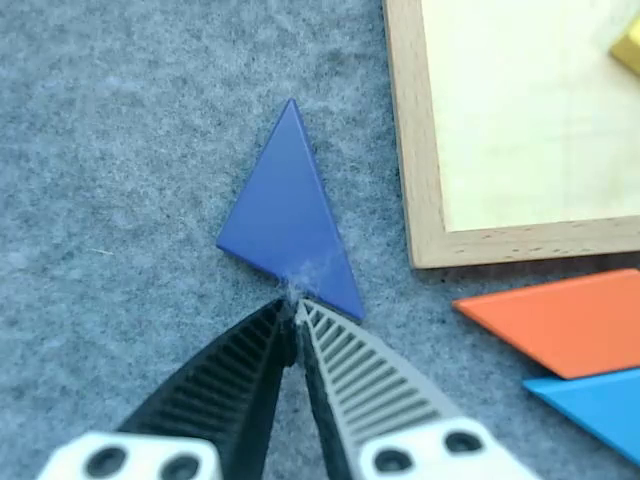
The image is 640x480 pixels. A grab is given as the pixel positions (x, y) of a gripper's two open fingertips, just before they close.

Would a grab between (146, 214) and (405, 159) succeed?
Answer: No

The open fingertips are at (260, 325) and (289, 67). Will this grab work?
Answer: Yes

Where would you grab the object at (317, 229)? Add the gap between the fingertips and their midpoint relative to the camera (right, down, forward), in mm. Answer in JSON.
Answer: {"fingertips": [[184, 257], [370, 196]], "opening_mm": 56, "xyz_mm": [-12, -4, 128]}

